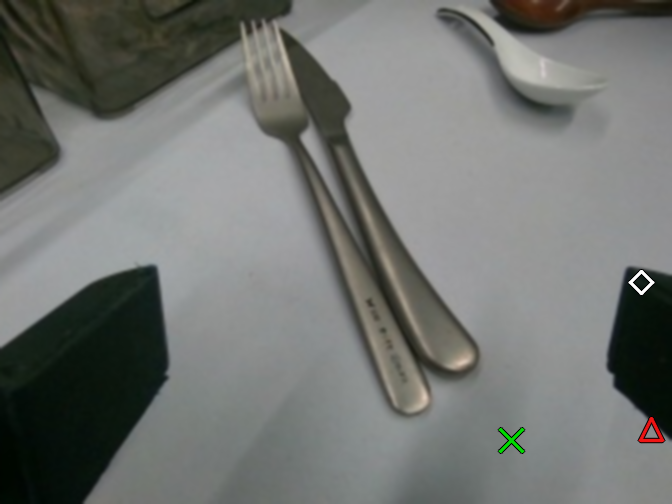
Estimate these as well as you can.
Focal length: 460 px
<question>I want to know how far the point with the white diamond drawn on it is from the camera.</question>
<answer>7.3 centimeters</answer>
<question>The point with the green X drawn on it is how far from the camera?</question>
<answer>12.8 centimeters</answer>
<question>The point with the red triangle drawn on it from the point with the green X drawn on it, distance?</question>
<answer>4.4 centimeters</answer>
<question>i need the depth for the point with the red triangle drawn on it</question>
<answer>13.2 centimeters</answer>
